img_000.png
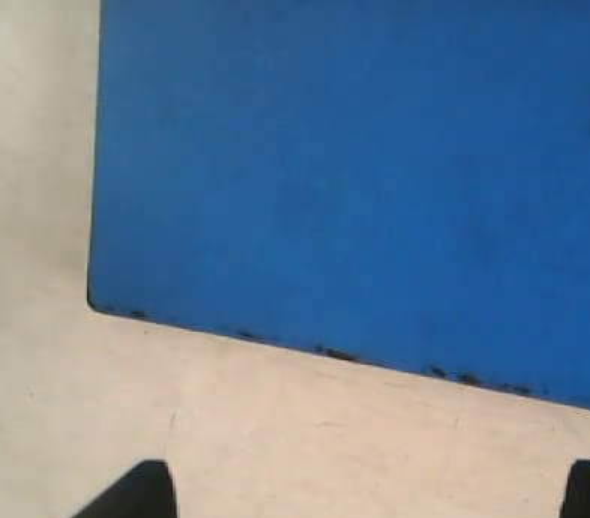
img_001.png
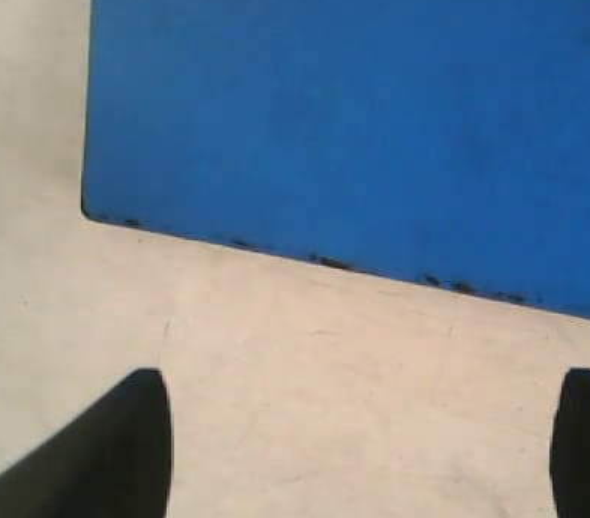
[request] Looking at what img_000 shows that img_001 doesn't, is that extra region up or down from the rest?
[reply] up
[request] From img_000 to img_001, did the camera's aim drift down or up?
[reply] down
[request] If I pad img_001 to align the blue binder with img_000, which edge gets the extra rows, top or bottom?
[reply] top
